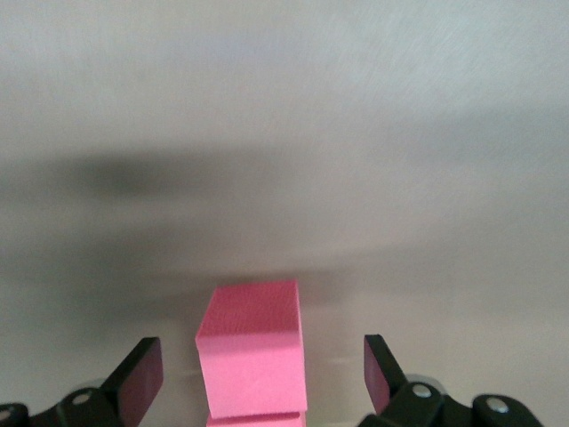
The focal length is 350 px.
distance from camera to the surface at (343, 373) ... 0.272 metres.
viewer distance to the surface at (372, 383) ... 0.136 metres.
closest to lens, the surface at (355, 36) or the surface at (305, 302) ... The surface at (355, 36).
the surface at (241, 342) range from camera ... 0.194 metres.
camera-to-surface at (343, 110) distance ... 0.212 metres.
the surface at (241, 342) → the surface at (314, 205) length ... 0.097 metres.
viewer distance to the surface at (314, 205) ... 0.230 metres.
